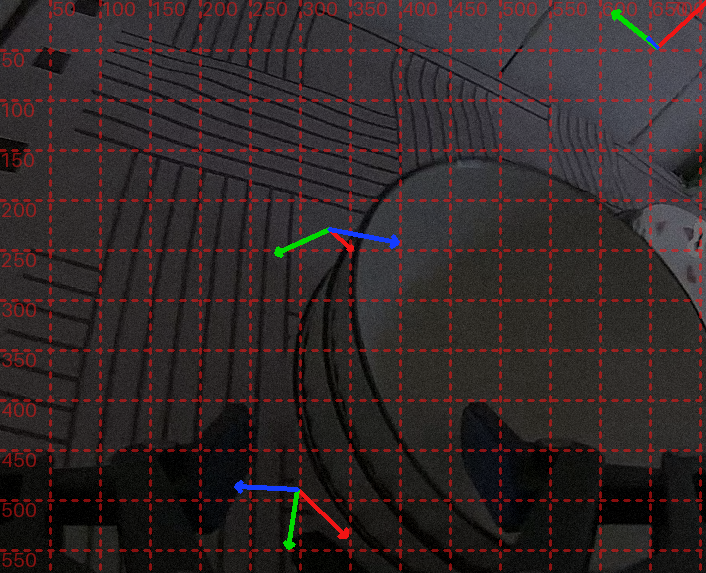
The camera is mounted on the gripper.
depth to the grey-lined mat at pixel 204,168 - 24.0 centimeters
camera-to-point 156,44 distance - 26.7 centimeters
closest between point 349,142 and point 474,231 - point 474,231
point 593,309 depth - 18.6 centimeters
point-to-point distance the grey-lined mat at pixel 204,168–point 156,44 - 8.3 centimeters
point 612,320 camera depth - 18.3 centimeters
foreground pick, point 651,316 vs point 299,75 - point 651,316
